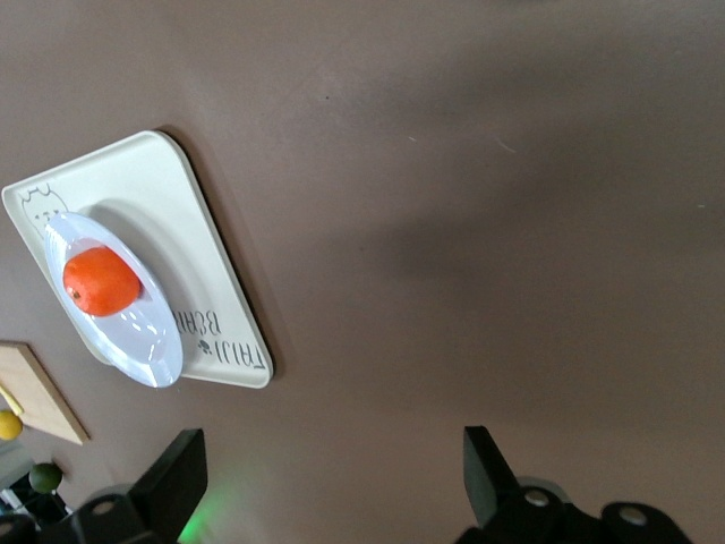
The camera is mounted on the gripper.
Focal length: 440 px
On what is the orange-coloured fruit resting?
On the oval dish
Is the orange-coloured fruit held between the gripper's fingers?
No, the fruit is not held by the gripper.
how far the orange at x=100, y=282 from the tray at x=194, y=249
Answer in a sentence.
They're about 117mm apart.
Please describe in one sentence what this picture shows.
A robot's dark gripper is seen above a brown surface that holds an orange fruit on an oval dish, a white rectangular tray beneath the dish, and part of a wooden board at the left edge.
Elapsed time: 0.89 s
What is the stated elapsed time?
The stated elapsed time is 0.89 s.
